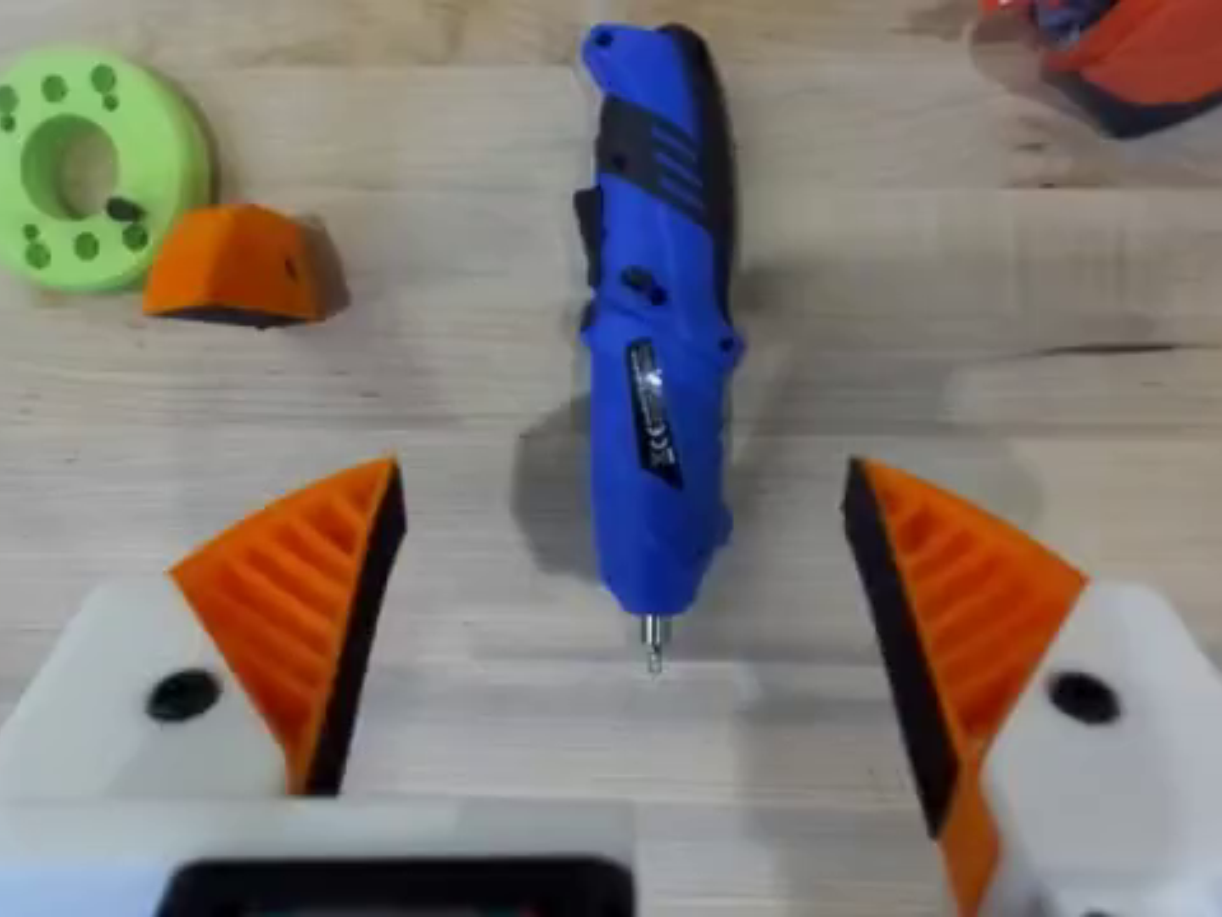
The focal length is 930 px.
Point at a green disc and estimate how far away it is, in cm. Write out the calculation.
Location: (70, 92)
Edges: (0, 256), (152, 78)
Span in pixels = sqrt((152 - 0)**2 + (256 - 78)**2) = 234 px
Physical span ~ 8.7 cm
Depth = focal length * physical span / span in pixels = 930 * 8.7 / 234 = 34.6 cm
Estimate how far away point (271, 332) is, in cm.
36.0
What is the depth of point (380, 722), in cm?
37.1
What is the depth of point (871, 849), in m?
0.364
